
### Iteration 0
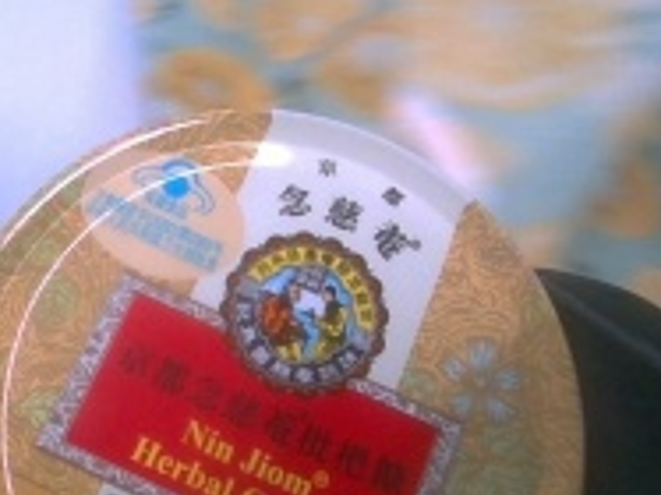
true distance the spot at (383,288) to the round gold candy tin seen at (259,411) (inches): 0.7
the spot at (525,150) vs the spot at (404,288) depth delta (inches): 9.9

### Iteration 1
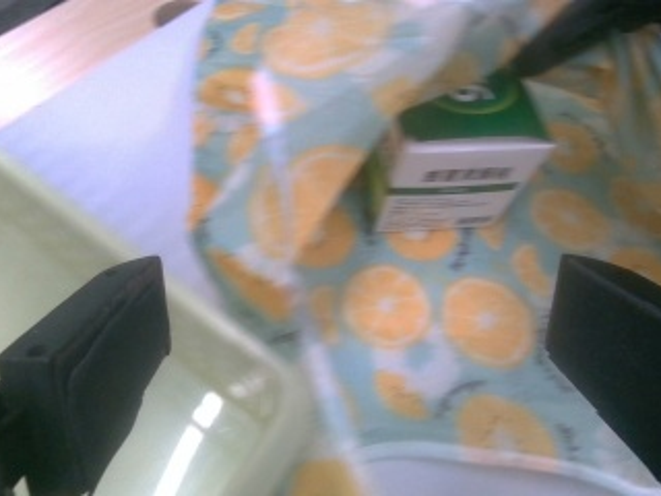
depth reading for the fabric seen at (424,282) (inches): 10.0

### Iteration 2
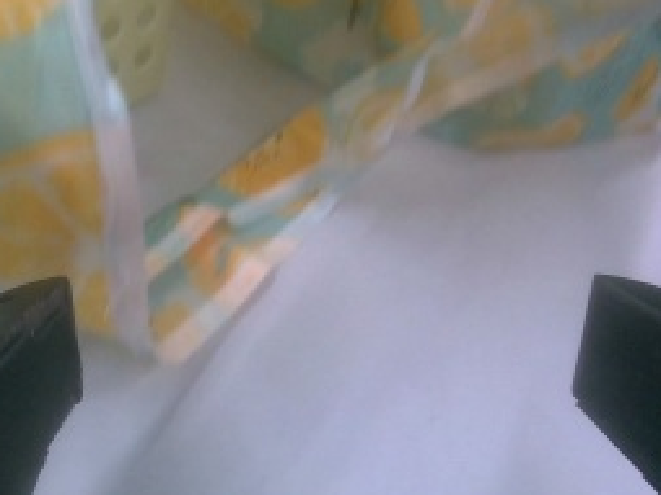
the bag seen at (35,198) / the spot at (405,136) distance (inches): 6.6
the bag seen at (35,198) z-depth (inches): 4.3
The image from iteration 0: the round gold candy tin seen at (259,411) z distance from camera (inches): 2.8
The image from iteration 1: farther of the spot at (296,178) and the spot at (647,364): spot at (296,178)
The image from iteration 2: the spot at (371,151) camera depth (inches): 8.9
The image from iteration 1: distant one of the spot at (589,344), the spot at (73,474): spot at (589,344)
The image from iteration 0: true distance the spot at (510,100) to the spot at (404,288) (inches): 11.0
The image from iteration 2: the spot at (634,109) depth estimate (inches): 11.4
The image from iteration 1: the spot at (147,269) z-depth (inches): 3.2
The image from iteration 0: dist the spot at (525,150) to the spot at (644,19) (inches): 4.3
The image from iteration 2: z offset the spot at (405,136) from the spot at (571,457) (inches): 2.9
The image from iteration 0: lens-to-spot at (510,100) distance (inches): 13.4
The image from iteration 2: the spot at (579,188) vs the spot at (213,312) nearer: spot at (213,312)
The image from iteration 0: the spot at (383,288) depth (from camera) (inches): 3.0
